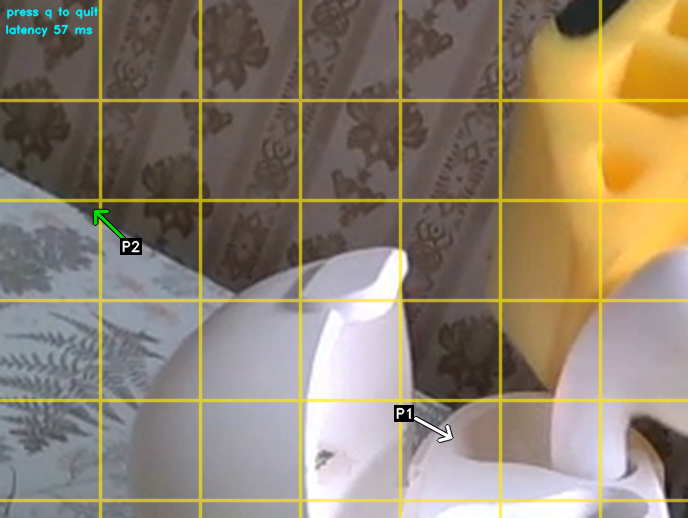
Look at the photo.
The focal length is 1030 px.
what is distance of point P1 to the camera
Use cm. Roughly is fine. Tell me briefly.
Along the camera's viewing axis, point P1 is 8 cm out.
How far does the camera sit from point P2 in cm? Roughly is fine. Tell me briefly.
Relative to the camera, point P2 sits at a depth of 92 cm.
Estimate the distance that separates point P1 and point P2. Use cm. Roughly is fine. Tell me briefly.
A string stretched from point P1 to point P2 would measure 87 cm.
